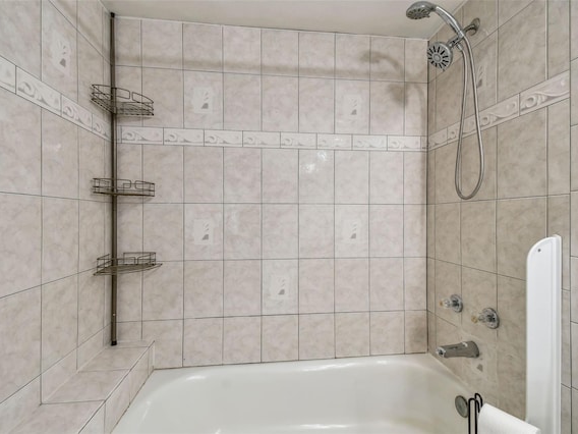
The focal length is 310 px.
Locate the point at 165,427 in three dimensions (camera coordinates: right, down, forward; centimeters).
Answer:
(-57, 98, 147)

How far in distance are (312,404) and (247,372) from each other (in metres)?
0.39

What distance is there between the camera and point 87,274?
4.61 ft

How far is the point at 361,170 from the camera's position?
5.88 ft

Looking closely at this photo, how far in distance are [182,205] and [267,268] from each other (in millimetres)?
567

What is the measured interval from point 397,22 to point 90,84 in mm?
1564

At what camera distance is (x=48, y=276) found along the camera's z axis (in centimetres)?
113

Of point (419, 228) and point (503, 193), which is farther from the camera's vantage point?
point (419, 228)

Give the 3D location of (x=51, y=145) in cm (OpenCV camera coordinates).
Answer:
(-87, -26, 115)

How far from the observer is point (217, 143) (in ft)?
5.57

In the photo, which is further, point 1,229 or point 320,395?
point 320,395

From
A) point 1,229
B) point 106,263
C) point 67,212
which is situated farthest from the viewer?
point 106,263

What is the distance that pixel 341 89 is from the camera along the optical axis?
178 centimetres

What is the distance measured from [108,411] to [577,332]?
1617mm

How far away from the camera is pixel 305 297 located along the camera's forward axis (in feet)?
5.79

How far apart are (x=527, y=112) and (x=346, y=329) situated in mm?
1327

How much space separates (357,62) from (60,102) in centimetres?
146

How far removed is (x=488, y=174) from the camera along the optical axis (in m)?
1.34

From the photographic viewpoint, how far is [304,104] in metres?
1.76

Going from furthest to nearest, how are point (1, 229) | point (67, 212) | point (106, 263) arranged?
point (106, 263) → point (67, 212) → point (1, 229)

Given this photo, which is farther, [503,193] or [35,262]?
[503,193]

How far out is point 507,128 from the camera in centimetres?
125

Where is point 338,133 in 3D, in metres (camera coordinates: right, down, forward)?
(0.28, -0.47, 1.78)
